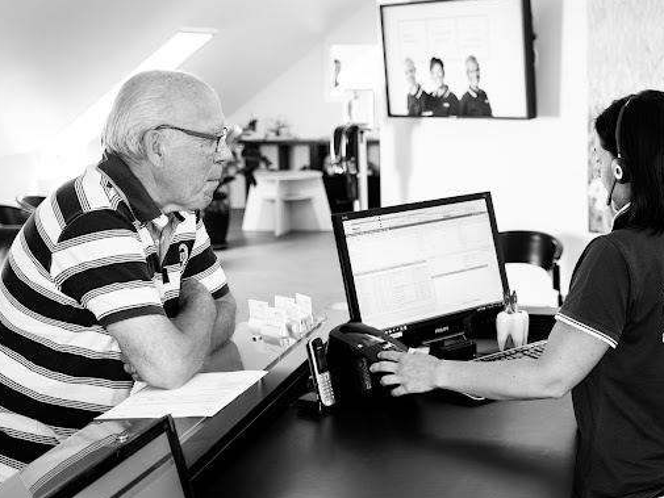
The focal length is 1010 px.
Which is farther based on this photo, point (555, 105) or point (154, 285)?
point (555, 105)

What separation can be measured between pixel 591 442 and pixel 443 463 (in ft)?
1.02

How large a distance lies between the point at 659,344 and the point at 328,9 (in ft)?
38.0

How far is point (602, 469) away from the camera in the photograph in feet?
6.55

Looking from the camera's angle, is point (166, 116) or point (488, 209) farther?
point (488, 209)

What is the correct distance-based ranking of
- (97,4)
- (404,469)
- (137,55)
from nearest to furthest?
(404,469) < (97,4) < (137,55)

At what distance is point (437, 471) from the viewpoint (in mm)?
1921

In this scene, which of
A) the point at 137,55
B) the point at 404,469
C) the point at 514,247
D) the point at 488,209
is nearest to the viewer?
the point at 404,469

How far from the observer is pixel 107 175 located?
205 cm

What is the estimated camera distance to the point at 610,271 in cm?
191

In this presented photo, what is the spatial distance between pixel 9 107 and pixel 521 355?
327 inches

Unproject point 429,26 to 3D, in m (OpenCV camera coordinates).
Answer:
(0.57, -1.30, 5.88)

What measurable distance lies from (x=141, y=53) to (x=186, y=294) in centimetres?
894

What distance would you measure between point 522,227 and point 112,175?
405cm

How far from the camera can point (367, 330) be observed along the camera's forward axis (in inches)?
93.1

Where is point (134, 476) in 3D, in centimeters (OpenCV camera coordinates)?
(-24, 28, 125)

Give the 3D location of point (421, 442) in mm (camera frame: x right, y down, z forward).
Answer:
(184, 397, 2078)

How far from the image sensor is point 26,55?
9.18 m

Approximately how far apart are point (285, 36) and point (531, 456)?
457 inches

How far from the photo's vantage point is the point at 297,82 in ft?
47.1

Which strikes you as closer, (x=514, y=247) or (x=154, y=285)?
(x=154, y=285)

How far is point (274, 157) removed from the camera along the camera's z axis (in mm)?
14277

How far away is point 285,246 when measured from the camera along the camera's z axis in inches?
436
